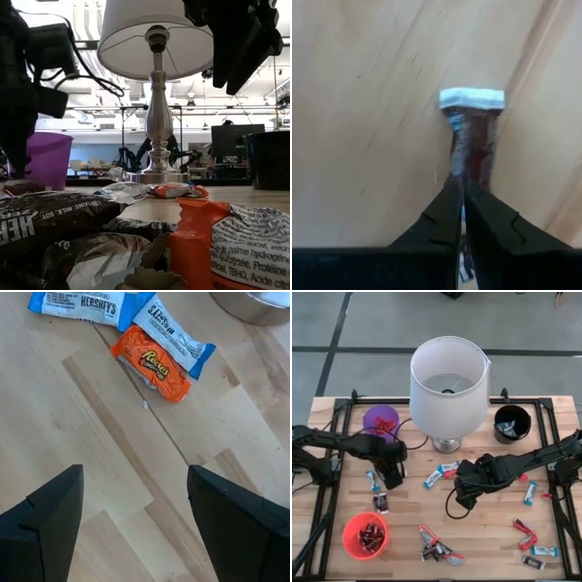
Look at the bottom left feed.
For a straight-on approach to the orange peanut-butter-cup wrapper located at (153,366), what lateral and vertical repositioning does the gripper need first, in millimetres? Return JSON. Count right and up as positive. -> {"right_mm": 20, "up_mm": 31}
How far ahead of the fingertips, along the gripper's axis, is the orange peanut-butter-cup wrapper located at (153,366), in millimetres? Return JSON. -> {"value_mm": 140}
